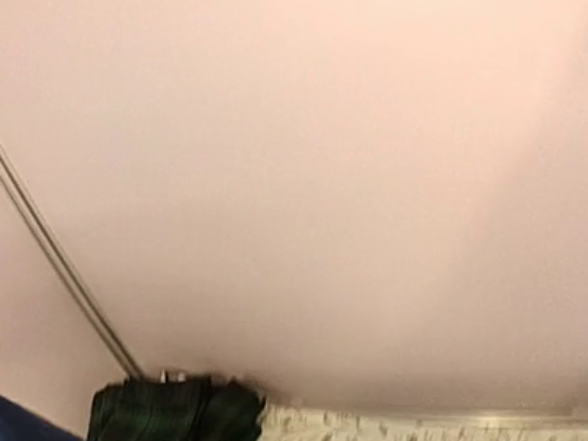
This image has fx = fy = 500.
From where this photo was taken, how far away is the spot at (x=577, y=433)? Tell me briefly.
Roughly 61 centimetres from the viewpoint.
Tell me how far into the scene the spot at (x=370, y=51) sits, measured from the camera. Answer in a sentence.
That's 50 centimetres.
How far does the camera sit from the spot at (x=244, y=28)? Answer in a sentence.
I'd say 53 centimetres.
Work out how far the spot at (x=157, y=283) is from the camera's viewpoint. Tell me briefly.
Around 85 centimetres.
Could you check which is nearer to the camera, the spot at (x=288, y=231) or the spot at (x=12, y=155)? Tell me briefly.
The spot at (x=288, y=231).
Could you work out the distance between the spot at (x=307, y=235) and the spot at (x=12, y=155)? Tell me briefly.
roughly 58 centimetres
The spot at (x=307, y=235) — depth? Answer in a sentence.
Its depth is about 67 centimetres.
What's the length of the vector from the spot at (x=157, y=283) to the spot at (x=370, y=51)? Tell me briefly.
roughly 56 centimetres
